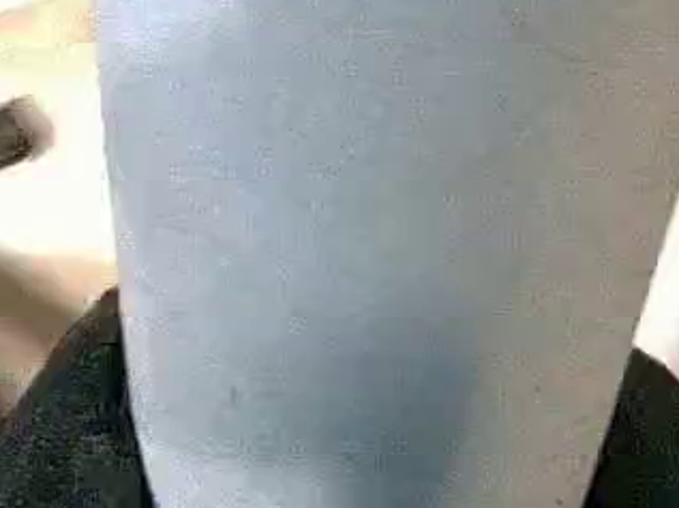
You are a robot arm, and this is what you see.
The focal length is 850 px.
Euclidean distance the point at [414, 251] to the leg @ [420, 226] ... 0.002 metres.
depth of the leg @ [420, 226] ... 0.054 metres.
the point at [200, 18] depth from viewpoint ... 0.051 metres.
